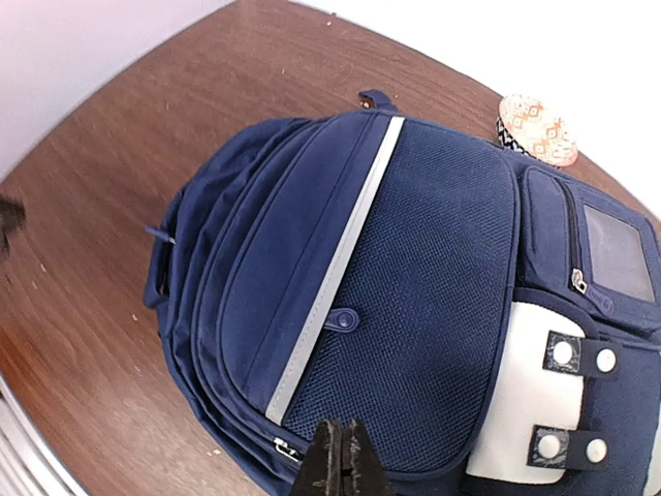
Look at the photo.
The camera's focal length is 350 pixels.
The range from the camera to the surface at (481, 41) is 0.433 m.
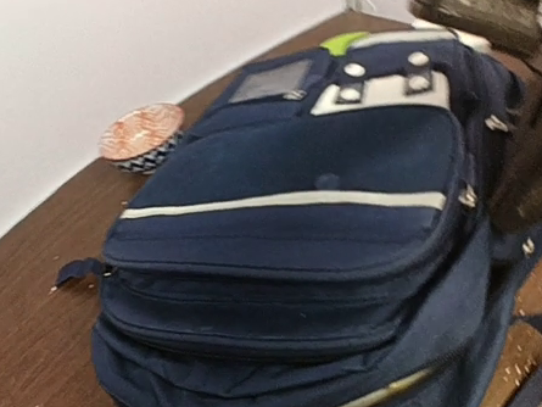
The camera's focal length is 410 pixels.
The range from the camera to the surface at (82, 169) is 0.583 m.
